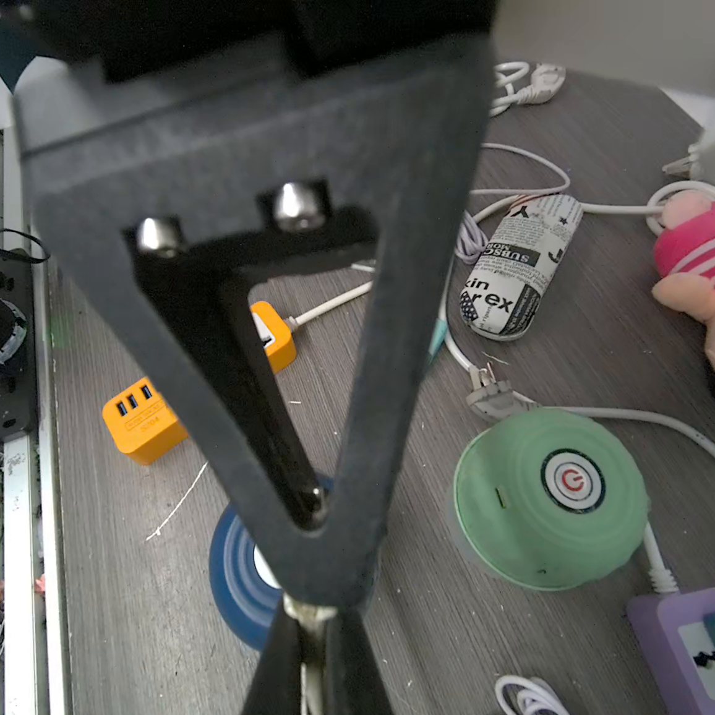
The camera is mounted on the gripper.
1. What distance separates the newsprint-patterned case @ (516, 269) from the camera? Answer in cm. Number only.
33
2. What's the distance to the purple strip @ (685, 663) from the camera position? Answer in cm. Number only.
23
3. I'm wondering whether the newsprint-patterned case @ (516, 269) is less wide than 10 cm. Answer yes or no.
yes
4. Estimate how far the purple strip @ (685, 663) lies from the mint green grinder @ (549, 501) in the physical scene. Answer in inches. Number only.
6
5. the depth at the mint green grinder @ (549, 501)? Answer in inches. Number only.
8
